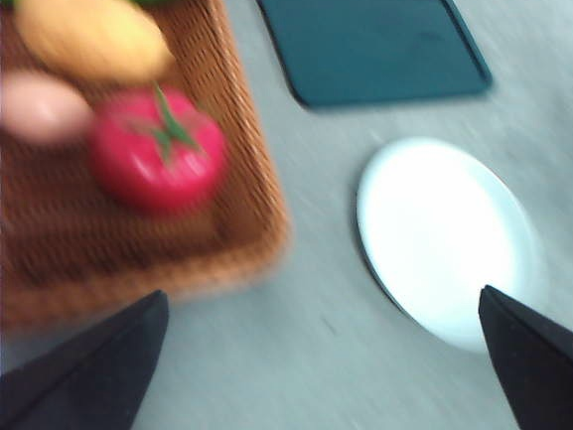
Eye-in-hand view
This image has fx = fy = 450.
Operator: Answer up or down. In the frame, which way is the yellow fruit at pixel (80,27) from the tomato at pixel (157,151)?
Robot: up
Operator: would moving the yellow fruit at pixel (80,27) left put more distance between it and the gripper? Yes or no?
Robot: Yes
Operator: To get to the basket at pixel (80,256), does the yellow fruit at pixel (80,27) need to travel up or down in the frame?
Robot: down
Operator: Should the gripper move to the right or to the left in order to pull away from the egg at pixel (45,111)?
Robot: right
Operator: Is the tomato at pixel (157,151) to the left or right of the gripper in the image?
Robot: left
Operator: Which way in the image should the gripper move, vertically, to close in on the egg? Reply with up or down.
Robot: up
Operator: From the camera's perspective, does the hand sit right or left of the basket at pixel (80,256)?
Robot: right
